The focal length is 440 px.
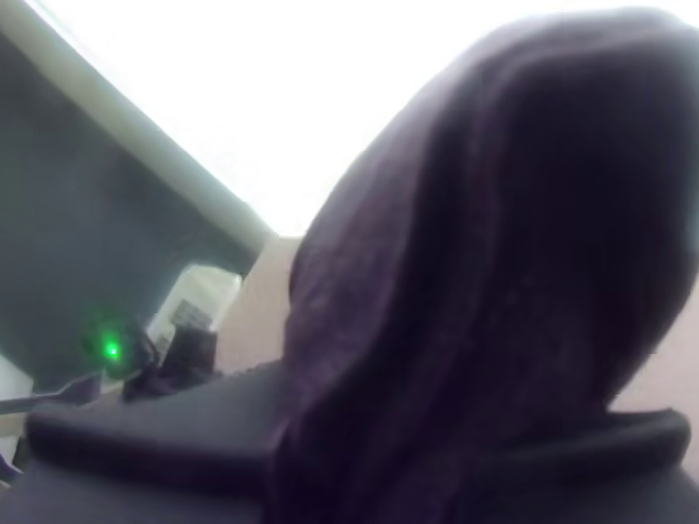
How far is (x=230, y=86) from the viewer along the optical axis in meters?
0.80

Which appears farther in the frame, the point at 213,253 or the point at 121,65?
the point at 213,253

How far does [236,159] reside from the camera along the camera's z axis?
1.06 meters

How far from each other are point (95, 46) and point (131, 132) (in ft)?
2.04

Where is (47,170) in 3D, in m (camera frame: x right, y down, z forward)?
(-1.126, -0.322, 1.311)

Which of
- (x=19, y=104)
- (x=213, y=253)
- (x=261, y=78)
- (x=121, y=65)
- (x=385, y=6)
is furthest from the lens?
(x=213, y=253)

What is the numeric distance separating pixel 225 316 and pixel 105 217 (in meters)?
0.91

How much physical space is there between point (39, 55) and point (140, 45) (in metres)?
0.86

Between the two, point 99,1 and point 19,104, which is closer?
point 99,1

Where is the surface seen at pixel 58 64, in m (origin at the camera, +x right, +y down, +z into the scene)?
(-1.108, -0.727, 1.250)

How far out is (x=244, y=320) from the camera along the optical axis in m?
0.84

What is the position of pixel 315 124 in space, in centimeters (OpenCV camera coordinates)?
(-6.3, -24.8, 76.3)

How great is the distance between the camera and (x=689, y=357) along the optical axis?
0.937 feet

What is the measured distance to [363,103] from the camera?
652mm

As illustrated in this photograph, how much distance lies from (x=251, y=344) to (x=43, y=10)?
3.571 ft

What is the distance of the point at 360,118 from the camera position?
68.7 centimetres

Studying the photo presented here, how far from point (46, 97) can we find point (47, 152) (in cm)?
22.0

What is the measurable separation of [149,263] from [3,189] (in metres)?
0.67

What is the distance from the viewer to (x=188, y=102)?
3.056 ft

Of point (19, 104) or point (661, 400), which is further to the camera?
point (19, 104)

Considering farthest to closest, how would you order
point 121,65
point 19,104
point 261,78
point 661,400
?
point 19,104 > point 121,65 > point 261,78 > point 661,400

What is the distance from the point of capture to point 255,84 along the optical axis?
0.75 meters

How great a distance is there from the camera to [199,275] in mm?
1189
